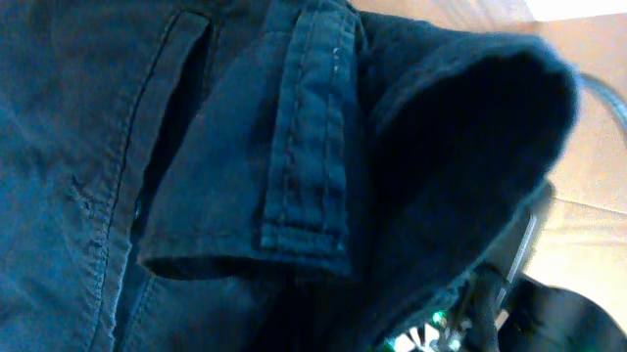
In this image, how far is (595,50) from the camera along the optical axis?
0.688 meters

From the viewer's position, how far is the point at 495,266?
178 mm

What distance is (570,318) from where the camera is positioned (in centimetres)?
17.9

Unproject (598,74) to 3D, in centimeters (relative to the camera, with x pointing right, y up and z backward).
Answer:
(61.7, 22.4, -68.7)

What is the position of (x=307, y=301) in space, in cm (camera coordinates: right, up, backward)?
(-0.2, -2.9, -7.5)

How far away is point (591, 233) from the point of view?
0.748 m

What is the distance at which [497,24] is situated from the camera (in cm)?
59.3

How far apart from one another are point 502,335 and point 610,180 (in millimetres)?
783

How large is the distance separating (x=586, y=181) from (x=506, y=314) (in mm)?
757

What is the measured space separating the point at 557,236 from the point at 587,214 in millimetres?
80

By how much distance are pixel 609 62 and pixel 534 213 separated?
2.567 ft

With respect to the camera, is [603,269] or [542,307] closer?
[542,307]

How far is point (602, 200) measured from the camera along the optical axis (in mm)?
734

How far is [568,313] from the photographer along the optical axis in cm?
18.1

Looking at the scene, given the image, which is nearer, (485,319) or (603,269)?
(485,319)

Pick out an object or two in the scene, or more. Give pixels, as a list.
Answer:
- navy fabric (245, 147)

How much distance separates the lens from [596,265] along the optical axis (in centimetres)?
74.7
